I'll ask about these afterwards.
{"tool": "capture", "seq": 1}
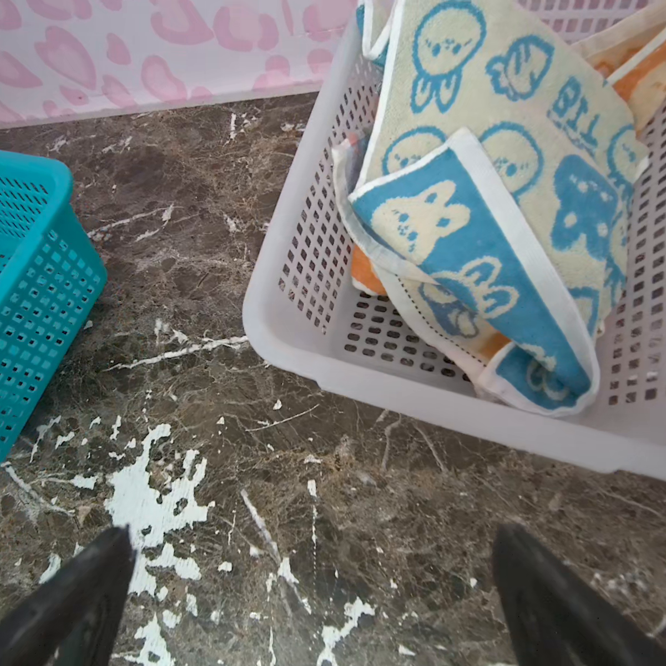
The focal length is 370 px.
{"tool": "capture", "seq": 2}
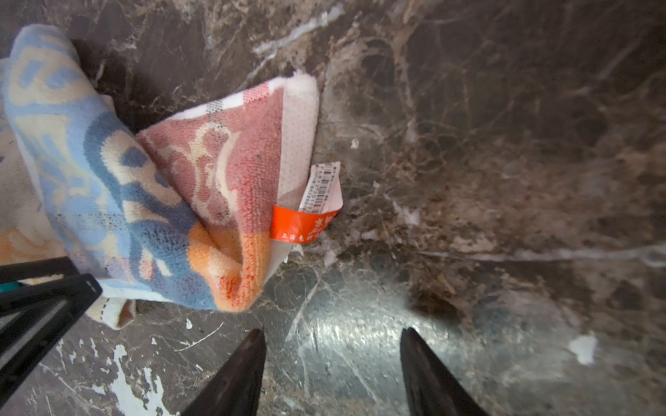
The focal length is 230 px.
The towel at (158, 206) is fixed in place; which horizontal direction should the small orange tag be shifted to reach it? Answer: left
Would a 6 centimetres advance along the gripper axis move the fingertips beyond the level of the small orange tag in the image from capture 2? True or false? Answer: true
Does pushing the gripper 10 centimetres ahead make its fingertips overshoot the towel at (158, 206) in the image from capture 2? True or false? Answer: true
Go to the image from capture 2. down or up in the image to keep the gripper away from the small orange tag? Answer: down
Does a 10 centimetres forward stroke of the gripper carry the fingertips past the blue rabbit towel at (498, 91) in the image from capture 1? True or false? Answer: false
